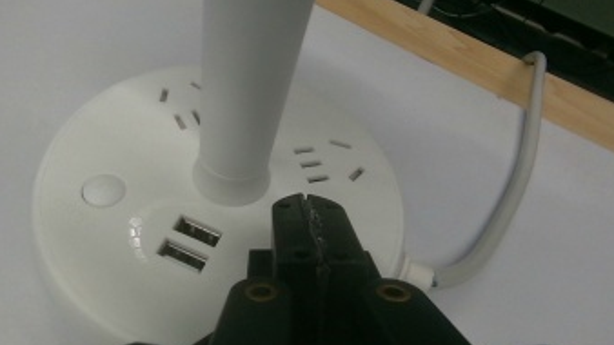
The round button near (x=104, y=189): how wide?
1.2 centimeters

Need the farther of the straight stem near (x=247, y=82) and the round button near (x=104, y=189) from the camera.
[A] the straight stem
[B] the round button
B

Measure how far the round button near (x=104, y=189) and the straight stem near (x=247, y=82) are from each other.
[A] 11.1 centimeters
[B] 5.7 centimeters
B

